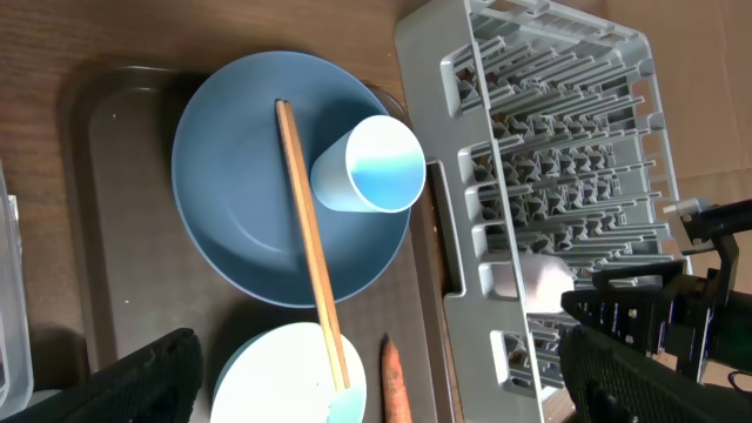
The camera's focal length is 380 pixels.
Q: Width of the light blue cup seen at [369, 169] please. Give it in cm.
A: Around 9.3 cm
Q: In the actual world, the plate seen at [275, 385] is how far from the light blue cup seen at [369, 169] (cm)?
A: Around 19.7 cm
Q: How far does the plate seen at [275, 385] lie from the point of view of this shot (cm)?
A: Around 30.3 cm
